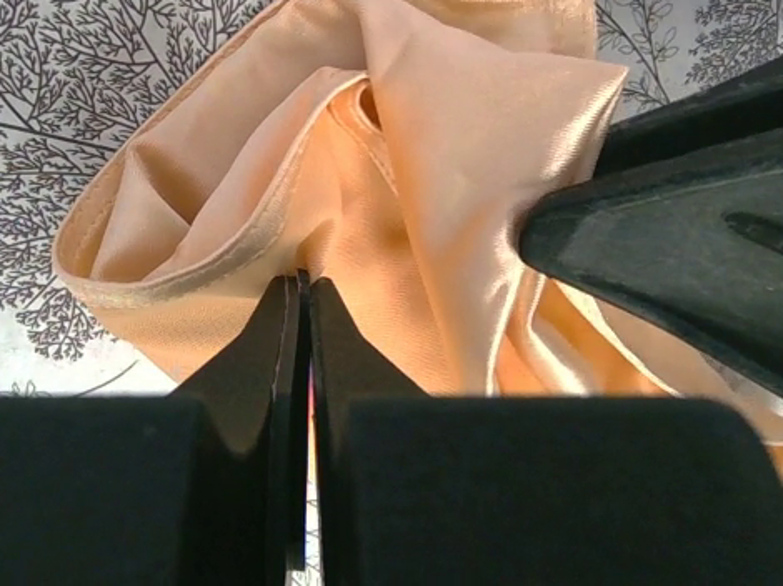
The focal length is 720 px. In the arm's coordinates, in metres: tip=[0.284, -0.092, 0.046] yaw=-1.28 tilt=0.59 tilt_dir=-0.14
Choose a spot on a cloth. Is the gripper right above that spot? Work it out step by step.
Cloth: pixel (350, 157)
Spot straight below the gripper: (268, 221)
Gap right in the image ≈ 0.012 m
Gap up in the image ≈ 0.025 m
Image right, in the arm's axes = (cos(yaw), sin(yaw)) = (cos(-1.28), sin(-1.28)) = (0.287, -0.958)
Image up, in the arm's axes = (-sin(yaw), cos(yaw)) = (0.958, 0.287)
Move = gap right * image right + gap up * image up = 0.012 * (0.287, -0.958) + 0.025 * (0.958, 0.287) = (0.027, -0.004) m
Target = tip + move = (0.284, -0.092) + (0.027, -0.004) = (0.311, -0.096) m
Length of the move = sqrt(0.027^2 + (-0.004)^2) = 0.027 m
Lined up (within 0.02 m)? 0.027 >= 0.02, so no
